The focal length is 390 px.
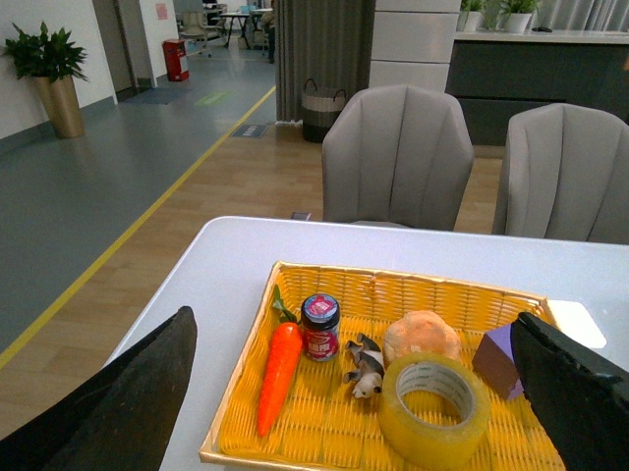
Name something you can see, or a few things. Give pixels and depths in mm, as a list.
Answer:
- worktop (237, 255): 736 mm

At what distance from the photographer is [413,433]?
371 mm

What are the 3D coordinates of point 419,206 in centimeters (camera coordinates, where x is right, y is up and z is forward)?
(29.1, 9.6, 108.5)

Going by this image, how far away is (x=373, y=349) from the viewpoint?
0.478 m

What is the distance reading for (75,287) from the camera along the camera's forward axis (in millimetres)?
1789

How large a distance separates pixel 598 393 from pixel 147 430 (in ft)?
0.284

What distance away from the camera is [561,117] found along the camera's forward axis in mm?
948

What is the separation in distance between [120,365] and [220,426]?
1.081 ft

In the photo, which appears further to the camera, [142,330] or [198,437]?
[142,330]

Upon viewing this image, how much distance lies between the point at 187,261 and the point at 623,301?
740mm

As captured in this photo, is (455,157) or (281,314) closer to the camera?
(281,314)

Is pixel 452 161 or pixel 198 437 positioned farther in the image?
pixel 452 161

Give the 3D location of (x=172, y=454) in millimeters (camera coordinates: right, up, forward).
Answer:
(-150, -227, 413)

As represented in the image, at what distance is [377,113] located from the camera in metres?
1.021

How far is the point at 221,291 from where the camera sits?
0.648 metres

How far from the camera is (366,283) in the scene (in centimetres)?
55.8

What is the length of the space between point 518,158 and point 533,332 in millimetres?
981

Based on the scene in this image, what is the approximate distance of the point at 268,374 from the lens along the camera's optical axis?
1.484 feet
